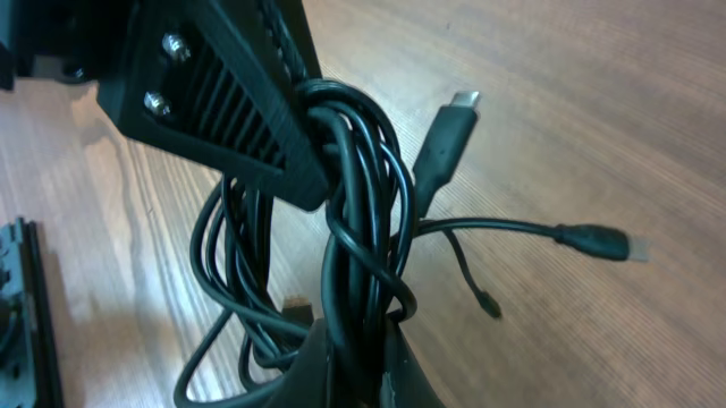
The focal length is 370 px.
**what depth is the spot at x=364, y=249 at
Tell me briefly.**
The depth at the spot at x=364, y=249 is 0.092 m.

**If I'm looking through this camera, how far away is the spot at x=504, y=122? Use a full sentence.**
The camera sees the spot at x=504, y=122 at a depth of 0.322 m.

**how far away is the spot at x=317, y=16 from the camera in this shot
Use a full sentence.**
In this image, the depth of the spot at x=317, y=16 is roughly 0.472 m.

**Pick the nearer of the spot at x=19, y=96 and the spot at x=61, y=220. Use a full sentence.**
Of the spot at x=19, y=96 and the spot at x=61, y=220, the one in front from the camera's view is the spot at x=61, y=220.

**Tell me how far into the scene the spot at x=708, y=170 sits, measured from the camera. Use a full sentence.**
In camera coordinates, the spot at x=708, y=170 has a depth of 0.257 m.

